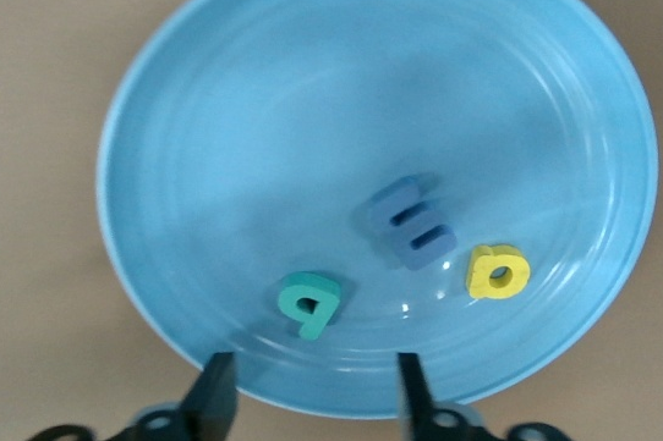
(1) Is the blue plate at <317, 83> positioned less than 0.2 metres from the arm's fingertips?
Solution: Yes
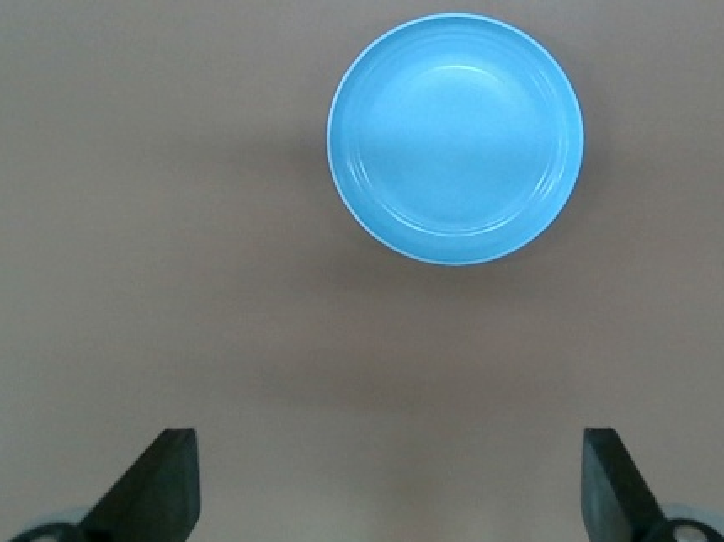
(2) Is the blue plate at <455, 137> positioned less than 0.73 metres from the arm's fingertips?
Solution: Yes
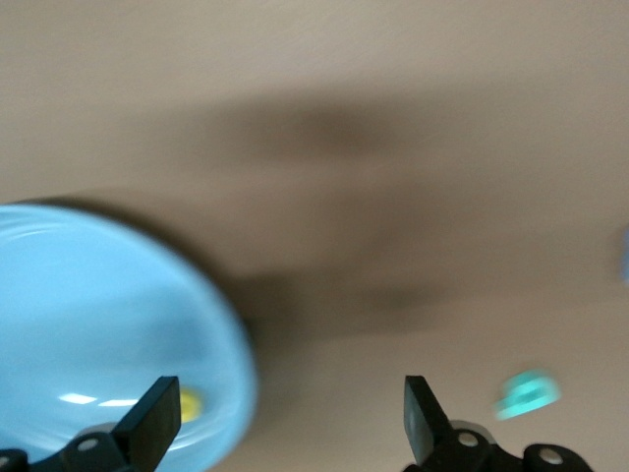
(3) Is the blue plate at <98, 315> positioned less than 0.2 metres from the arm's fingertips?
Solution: Yes
